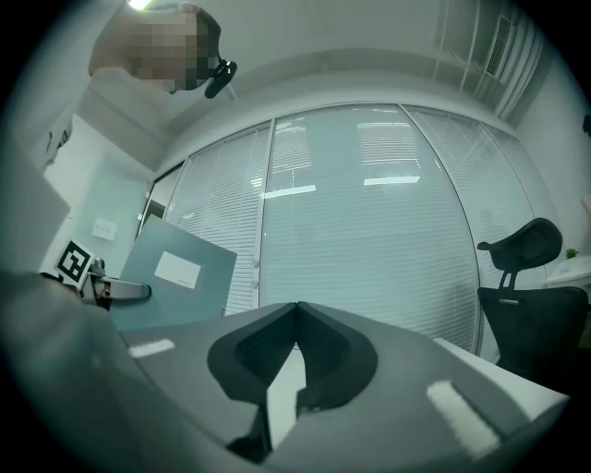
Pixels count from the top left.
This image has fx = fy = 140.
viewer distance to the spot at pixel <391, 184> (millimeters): 590
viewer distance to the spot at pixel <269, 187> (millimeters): 775
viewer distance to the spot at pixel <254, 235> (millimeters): 705
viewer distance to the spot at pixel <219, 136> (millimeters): 1176
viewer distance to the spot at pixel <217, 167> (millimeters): 1018
